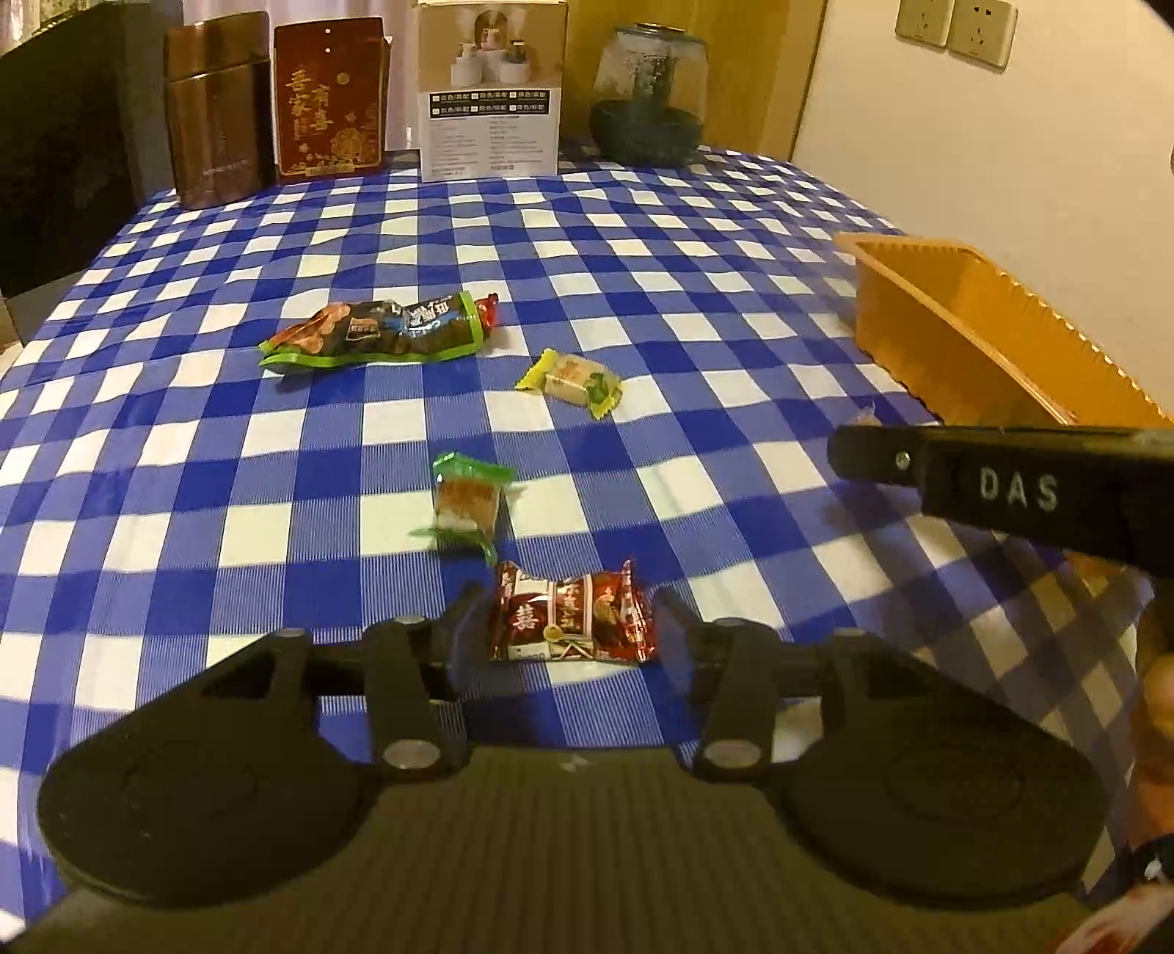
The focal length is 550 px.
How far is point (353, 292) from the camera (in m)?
0.29
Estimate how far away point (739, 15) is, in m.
0.49
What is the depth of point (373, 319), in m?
0.24
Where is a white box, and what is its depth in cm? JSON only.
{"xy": [486, 67], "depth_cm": 38.2}
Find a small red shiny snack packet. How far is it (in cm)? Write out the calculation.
Location: (596, 617)
Edge pixels: (572, 577), (572, 660)
Span in the image = 660 - 577 = 83 px
Actual span ≈ 2.5 cm
Depth = focal length × actual span / span in the image = 550 × 2.5 / 83 = 16.6 cm
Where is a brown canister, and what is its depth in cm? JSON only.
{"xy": [213, 61], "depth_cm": 30.7}
